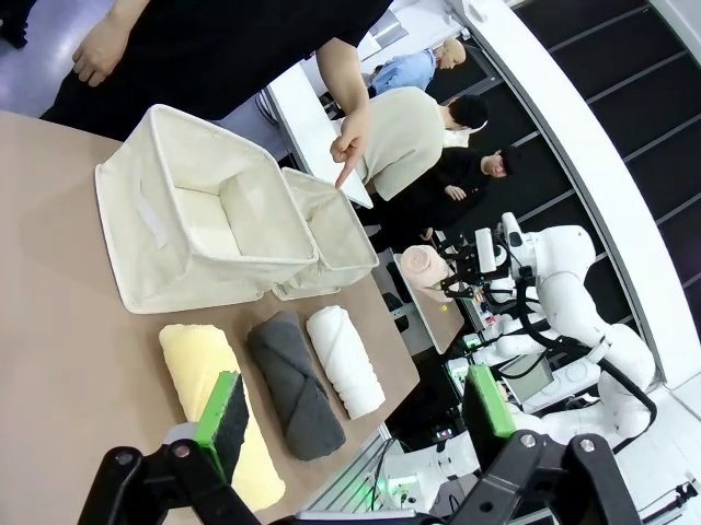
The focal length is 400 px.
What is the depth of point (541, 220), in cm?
405.8
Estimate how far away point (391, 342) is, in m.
1.104
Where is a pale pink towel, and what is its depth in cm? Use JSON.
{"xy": [434, 268], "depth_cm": 75.1}
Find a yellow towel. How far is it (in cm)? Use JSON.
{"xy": [198, 352], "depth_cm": 40.1}
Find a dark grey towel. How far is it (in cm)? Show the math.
Position in the image: (276, 341)
Edge pixels: (271, 395), (316, 378)
Apparent size = √((316 - 271)² + (395 - 378)²) = 48 px
True size ≈ 6.8 cm
Depth = focal length × true size / apparent size = 400 × 6.8 / 48 = 56.7 cm
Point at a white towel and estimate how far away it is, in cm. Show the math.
Position in the image: (336, 341)
Edge pixels: (322, 310), (369, 412)
Apparent size = √((369 - 322)² + (412 - 310)²) = 112 px
True size ≈ 20.8 cm
Depth = focal length × true size / apparent size = 400 × 20.8 / 112 = 74.3 cm
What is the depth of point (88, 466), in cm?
27.3
